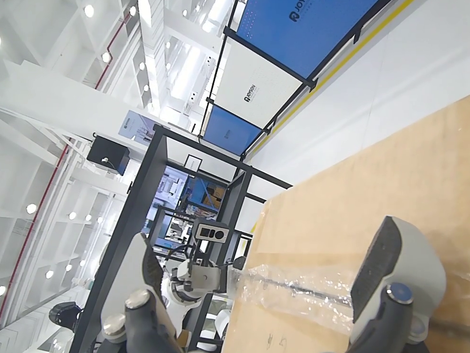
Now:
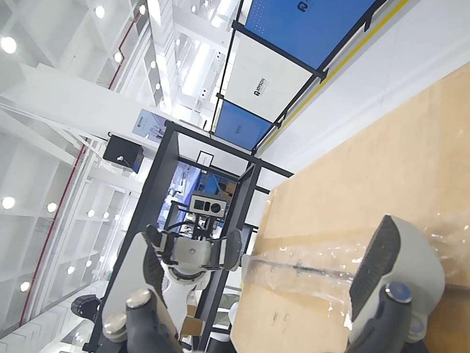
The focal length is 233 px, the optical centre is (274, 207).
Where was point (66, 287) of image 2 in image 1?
[45, 292]
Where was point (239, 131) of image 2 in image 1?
[228, 136]
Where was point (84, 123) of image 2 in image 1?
[68, 122]
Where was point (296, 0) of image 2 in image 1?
[288, 9]
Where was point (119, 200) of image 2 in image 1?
[102, 202]
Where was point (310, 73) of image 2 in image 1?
[300, 82]
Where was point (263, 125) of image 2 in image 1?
[253, 130]
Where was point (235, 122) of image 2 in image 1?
[225, 127]
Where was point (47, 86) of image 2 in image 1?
[31, 84]
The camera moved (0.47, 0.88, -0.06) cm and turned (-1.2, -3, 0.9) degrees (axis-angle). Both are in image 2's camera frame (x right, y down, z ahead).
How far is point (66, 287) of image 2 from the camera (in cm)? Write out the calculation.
Match in image 1: (45, 292)
Lens distortion: too large to triangulate
Depth by eye ≈ 449.0 cm
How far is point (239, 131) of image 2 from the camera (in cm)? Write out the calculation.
Match in image 1: (228, 136)
Lens distortion: small
Corrected for the turn = (228, 136) rotated by (1.2, 3, -0.9) degrees = (239, 132)
Shift in y = 132 - 131 = 1 px, too small to triangulate
Depth by eye ≈ 344.6 cm
